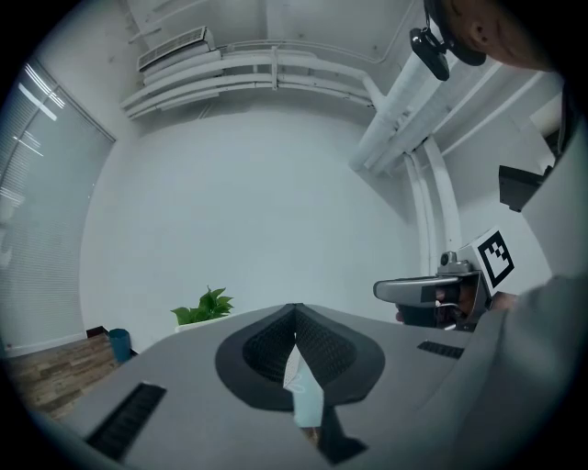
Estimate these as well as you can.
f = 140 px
> camera to the spot at (338, 175) distance pls
1.049 m
> The spot at (362, 120) vs the spot at (196, 140): is the first one nearer the camera? Reply YES or NO.
NO
> distance from camera to the spot at (248, 218)?
0.941 m
> how far away is the spot at (308, 217) from the camera in this shot
0.969 m
> Work out how far the spot at (276, 150) is from the camera's viewpoint.
1.054 m
> For this image, determine the depth of the spot at (278, 248).
0.920 m
> Can you measure the spot at (362, 120) to the spot at (276, 150)?
1.108 m
